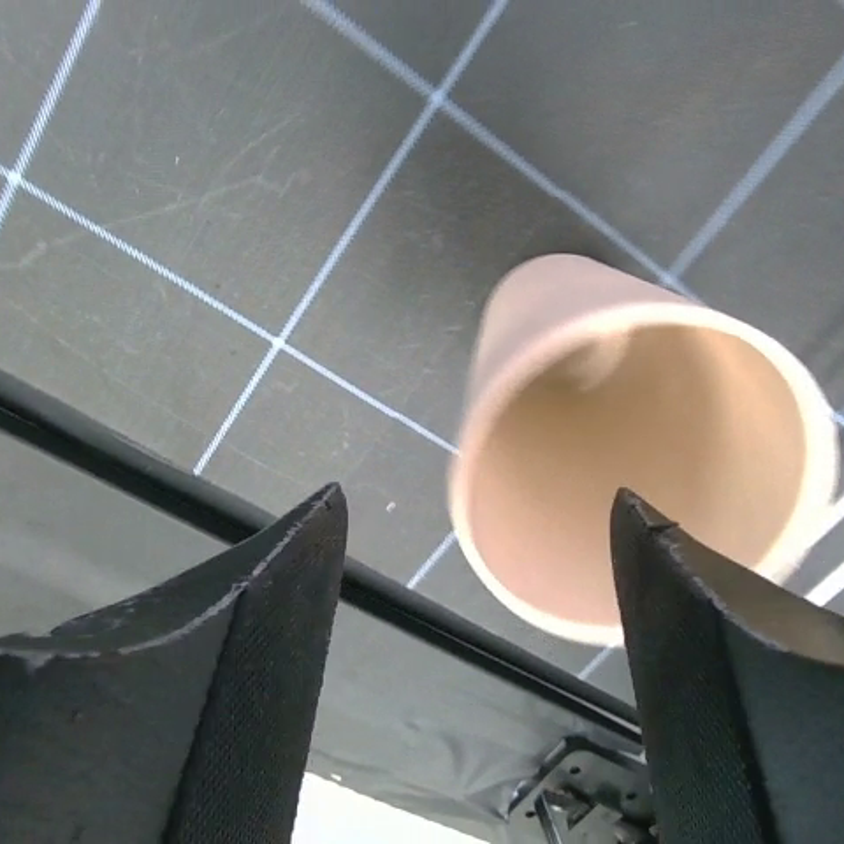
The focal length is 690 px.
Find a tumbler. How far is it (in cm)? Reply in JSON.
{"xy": [646, 465], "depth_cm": 22.2}
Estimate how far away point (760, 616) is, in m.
0.082
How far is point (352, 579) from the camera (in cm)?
32.1
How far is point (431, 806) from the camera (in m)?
0.380
